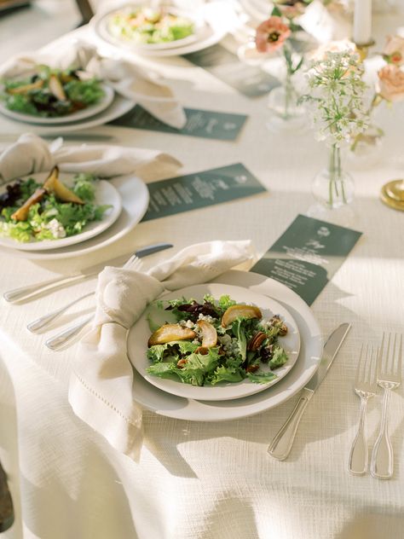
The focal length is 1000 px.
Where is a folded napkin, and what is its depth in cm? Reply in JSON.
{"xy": [113, 325], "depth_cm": 132.2}
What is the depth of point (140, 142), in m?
1.90
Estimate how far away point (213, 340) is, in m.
1.27
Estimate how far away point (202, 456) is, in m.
1.22
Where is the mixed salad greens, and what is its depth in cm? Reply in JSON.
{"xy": [215, 342], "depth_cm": 126.4}
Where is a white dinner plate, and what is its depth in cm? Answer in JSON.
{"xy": [259, 398], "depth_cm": 124.2}
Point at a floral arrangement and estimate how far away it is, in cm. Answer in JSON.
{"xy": [337, 116], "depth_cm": 142.7}
